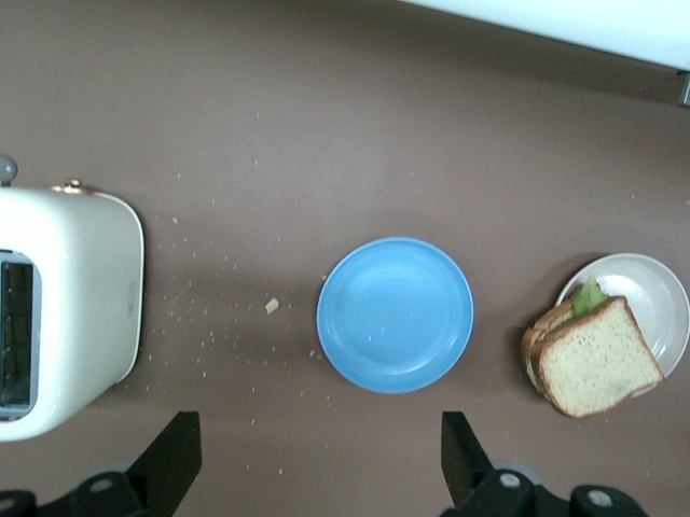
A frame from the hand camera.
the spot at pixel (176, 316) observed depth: 52.0 centimetres
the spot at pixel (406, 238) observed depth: 51.5 centimetres
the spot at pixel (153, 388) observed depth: 52.7 centimetres
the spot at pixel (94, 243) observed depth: 38.6 centimetres
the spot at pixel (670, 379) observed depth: 59.0 centimetres
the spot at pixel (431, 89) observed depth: 51.7 centimetres
